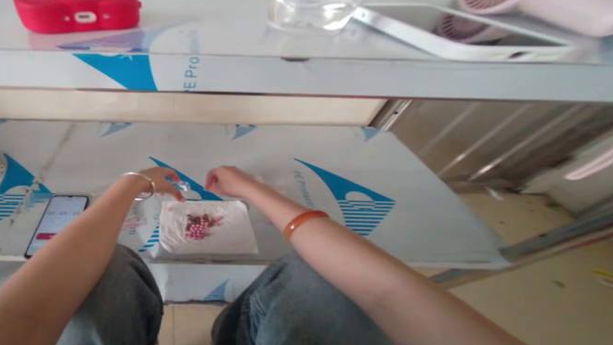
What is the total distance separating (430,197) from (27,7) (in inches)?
30.25

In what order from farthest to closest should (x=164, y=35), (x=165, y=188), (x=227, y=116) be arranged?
(x=227, y=116) > (x=165, y=188) > (x=164, y=35)

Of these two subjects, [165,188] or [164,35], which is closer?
[164,35]

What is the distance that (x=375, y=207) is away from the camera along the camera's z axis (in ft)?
2.314

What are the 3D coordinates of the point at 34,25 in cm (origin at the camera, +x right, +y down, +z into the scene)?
(-17.3, -13.3, 13.7)

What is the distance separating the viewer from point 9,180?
17.61 inches

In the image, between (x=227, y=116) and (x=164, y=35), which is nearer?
(x=164, y=35)

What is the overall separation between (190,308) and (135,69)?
3.139 feet

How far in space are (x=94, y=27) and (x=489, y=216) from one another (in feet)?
5.544

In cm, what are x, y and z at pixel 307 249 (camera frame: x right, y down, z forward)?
(-0.4, 10.4, 34.1)

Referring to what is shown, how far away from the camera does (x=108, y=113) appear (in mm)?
676

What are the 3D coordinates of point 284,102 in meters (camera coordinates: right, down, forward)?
(-0.057, -0.255, 0.840)

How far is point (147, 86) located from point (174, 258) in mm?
434

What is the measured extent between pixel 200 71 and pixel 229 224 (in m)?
0.460

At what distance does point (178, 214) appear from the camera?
1.763ft

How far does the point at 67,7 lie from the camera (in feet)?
0.457

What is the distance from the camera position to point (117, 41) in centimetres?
15.6

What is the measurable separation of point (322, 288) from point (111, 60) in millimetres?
325

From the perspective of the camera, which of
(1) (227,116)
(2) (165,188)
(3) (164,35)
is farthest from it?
(1) (227,116)

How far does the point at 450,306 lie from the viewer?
0.869 feet

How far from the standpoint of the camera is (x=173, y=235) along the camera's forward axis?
0.507m

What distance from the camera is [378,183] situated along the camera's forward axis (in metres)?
0.755
